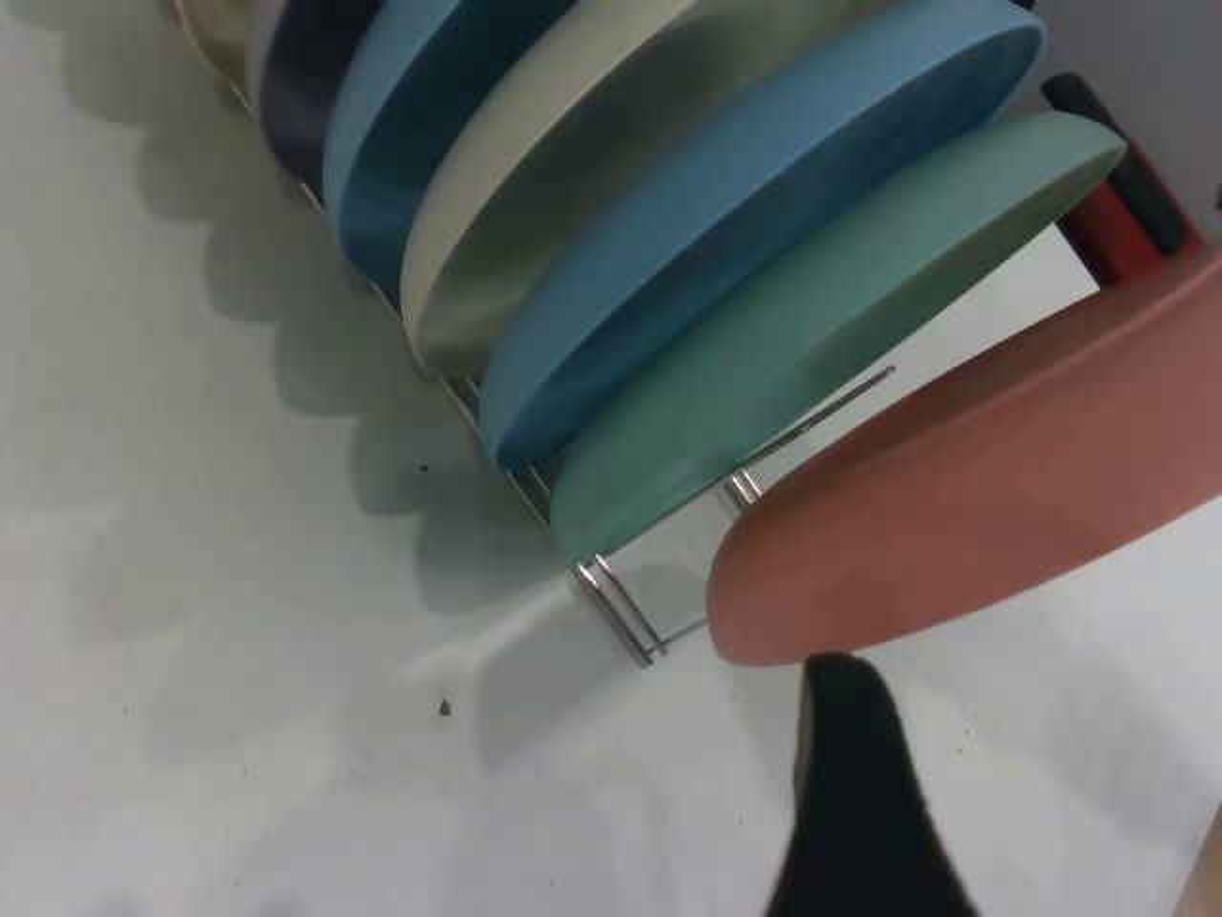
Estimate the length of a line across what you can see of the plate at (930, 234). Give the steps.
Physical span: about 16.4 cm
Edge pixels: (552, 522), (1077, 118)
Apparent span = sqrt((1077 - 552)^2 + (522 - 118)^2) = 662 px
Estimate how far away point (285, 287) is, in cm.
37.6
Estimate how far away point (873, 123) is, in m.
0.263
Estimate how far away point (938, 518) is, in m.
0.249
